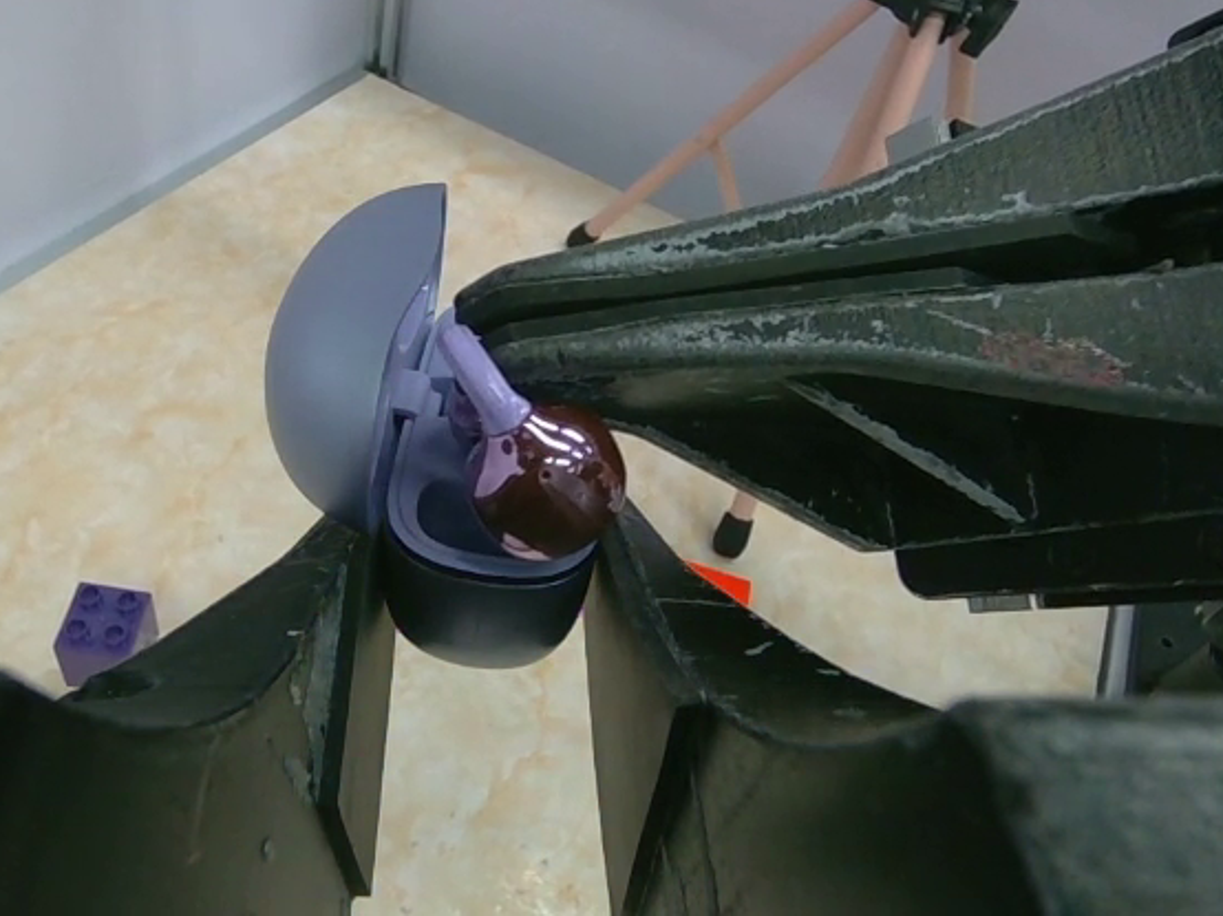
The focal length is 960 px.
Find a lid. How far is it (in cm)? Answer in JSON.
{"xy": [347, 376], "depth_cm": 10.8}
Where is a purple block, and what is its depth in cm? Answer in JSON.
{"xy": [107, 630], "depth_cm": 39.9}
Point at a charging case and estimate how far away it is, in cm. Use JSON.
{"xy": [484, 619], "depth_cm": 11.2}
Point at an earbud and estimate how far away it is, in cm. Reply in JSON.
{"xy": [546, 482], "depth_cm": 10.3}
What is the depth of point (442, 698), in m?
0.485
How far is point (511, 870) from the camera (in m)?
0.434
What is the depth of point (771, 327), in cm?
10.1
